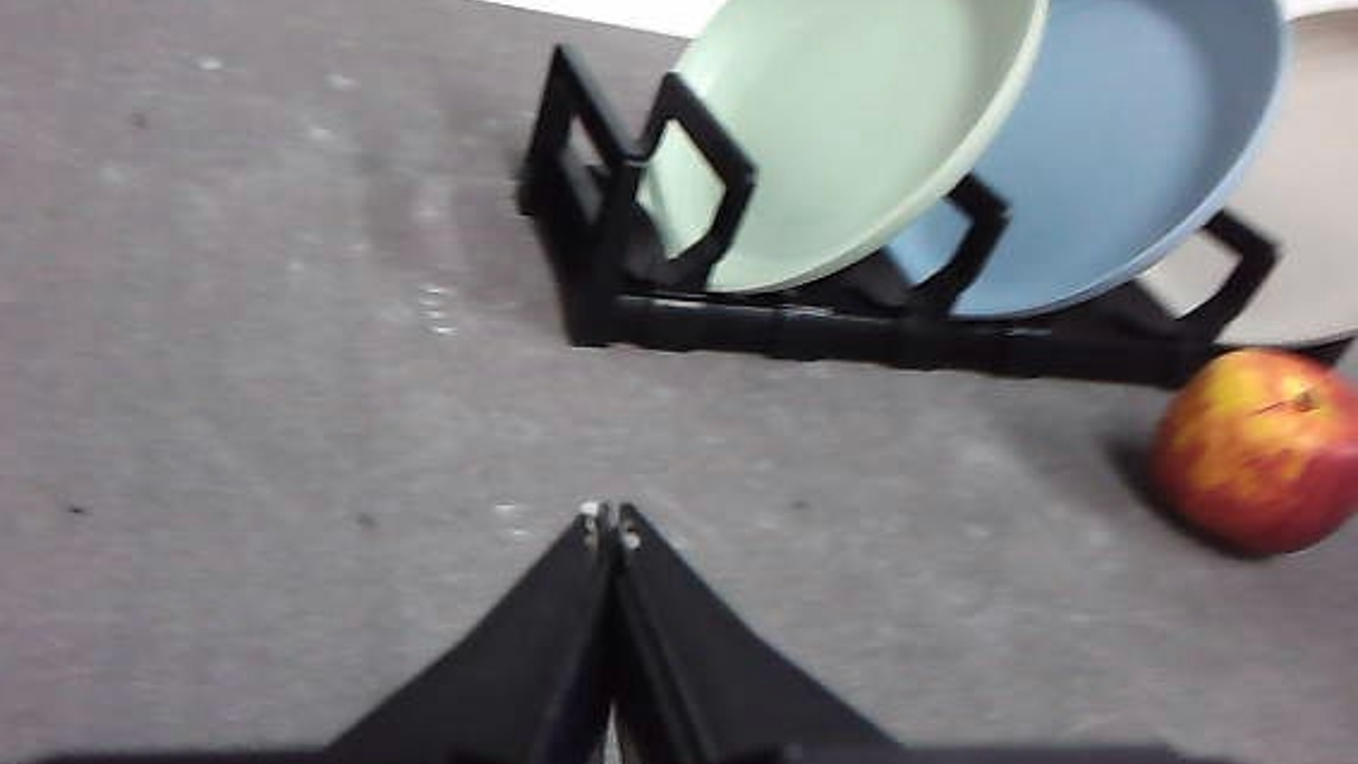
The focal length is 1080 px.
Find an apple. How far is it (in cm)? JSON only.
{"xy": [1253, 453], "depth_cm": 39.2}
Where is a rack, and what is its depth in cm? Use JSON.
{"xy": [631, 295], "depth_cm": 42.2}
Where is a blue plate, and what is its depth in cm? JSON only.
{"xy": [1131, 130], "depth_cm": 47.9}
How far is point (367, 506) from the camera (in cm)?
31.5
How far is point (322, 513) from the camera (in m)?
0.307
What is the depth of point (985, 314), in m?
0.465
